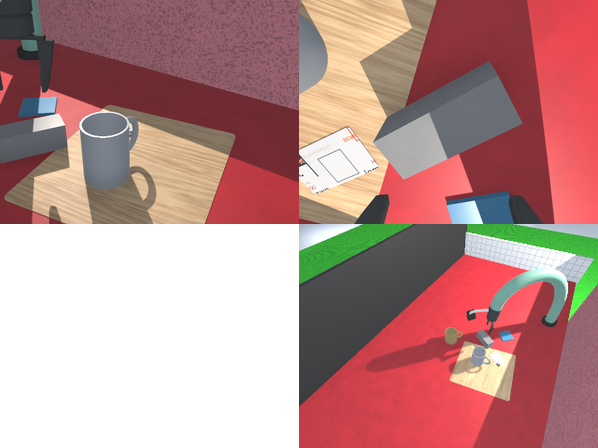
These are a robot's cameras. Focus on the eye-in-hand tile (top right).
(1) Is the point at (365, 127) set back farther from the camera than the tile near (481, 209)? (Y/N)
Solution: N
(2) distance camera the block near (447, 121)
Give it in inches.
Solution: 7.0 inches.
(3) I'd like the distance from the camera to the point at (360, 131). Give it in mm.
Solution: It's about 234 millimeters away.
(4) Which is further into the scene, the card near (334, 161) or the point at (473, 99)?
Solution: My answer is the card near (334, 161).
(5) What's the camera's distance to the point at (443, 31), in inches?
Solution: Maybe 7.7 inches.
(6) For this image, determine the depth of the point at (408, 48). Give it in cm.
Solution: The camera is 20.0 centimeters from the point at (408, 48).
